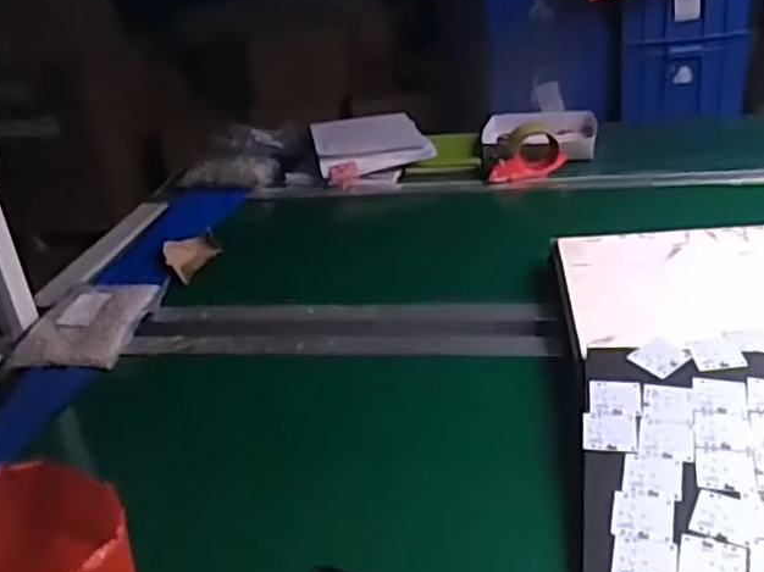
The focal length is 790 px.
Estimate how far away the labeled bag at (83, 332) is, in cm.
109.1
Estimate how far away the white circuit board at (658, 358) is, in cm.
81.4
